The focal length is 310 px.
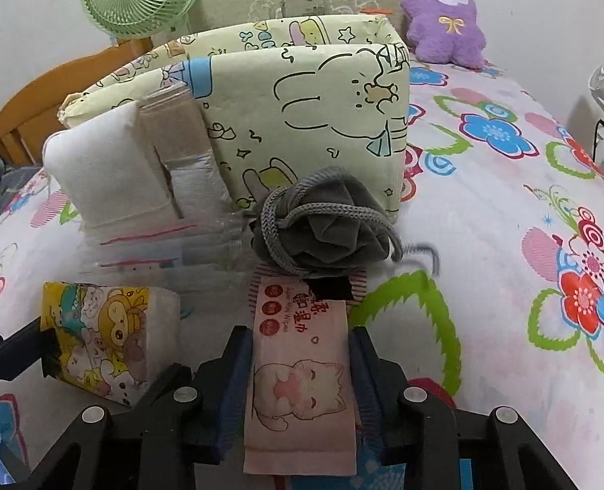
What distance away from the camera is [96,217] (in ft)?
0.496

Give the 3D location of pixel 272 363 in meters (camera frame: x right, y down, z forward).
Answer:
(-0.011, 0.045, 0.112)

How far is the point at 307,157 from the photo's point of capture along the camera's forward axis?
143 mm

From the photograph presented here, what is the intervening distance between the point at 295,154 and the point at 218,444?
12.3 cm

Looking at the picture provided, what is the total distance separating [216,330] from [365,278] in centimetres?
7.5

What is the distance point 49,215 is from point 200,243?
229mm

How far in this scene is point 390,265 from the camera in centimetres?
15.2

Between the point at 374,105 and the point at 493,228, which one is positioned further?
the point at 493,228

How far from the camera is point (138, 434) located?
5.9 centimetres

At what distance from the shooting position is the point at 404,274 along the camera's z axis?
148mm

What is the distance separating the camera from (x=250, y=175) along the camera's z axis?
0.518ft

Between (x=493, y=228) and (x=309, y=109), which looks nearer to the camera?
(x=309, y=109)

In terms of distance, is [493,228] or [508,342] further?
[493,228]

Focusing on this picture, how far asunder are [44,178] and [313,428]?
1.446 ft

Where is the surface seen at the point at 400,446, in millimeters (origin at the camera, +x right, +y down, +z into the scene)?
(23, 47, 59)

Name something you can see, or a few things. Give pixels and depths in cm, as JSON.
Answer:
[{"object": "purple plush", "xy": [444, 20], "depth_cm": 36.1}, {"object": "grey drawstring pouch", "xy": [327, 226], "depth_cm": 11.9}, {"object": "pale-yellow fabric storage box", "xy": [302, 124], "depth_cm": 13.0}, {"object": "flowered bed sheet", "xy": [528, 315], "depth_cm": 12.1}]

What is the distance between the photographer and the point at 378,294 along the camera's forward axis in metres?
0.142

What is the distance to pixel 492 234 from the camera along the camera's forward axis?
0.158m
